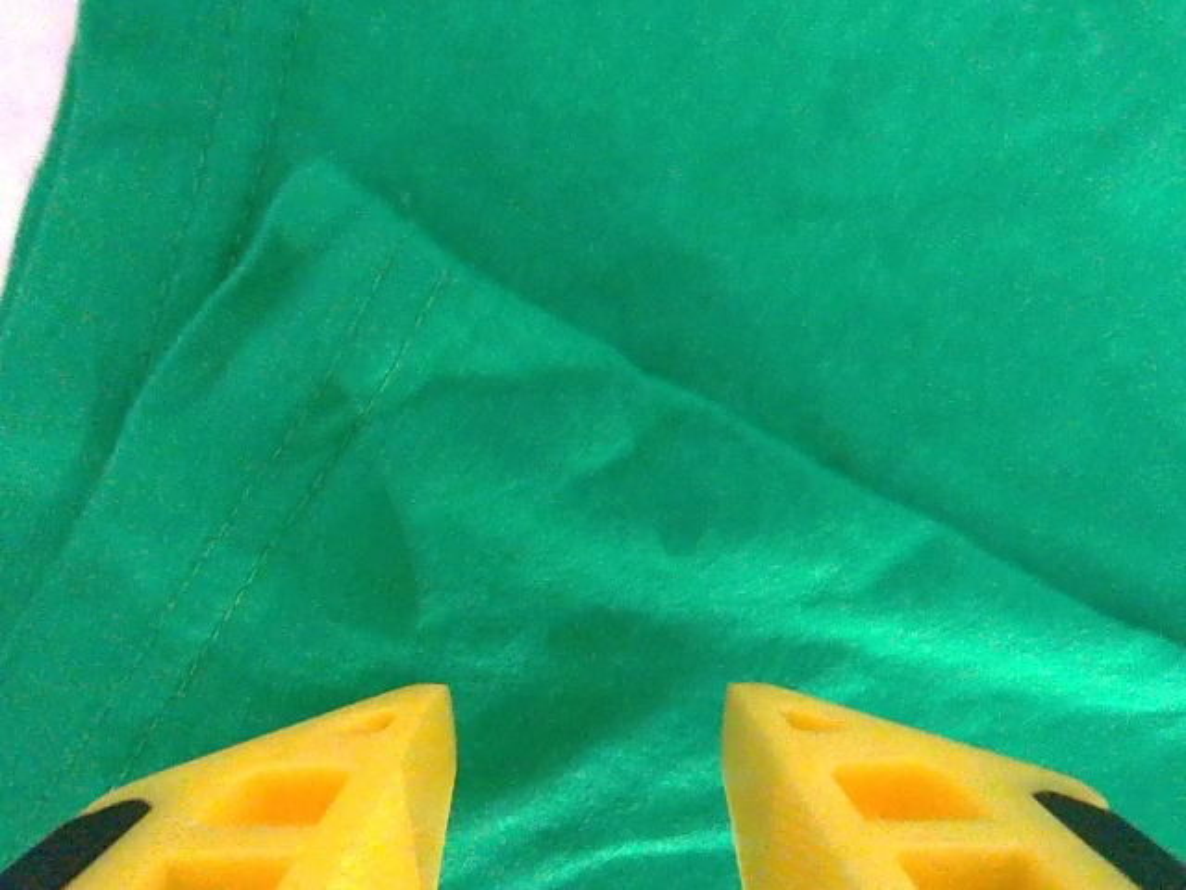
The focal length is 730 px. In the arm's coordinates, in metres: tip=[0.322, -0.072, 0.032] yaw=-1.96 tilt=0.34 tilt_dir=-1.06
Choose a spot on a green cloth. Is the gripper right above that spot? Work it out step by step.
Green cloth: pixel (586, 366)
Spot straight below the gripper: (570, 678)
Gap right in the picture ≈ 0.001 m
Gap up in the picture ≈ 0.045 m
Picture right, in the arm's axes = (cos(yaw), sin(yaw)) = (cos(-1.96), sin(-1.96)) = (-0.379, -0.925)
Picture up, in the arm's axes = (-sin(yaw), cos(yaw)) = (0.925, -0.379)
Move = gap right × picture right + gap up × picture up = 0.001 × (-0.379, -0.925) + 0.045 × (0.925, -0.379) = (0.041, -0.018) m
Goal = tip + move = (0.322, -0.072) + (0.041, -0.018) = (0.363, -0.090) m
Length of the move = √(0.041² + (-0.018)²) = 0.045 m
Lined up (within 0.02 m)? 0.045 ≥ 0.02, so no
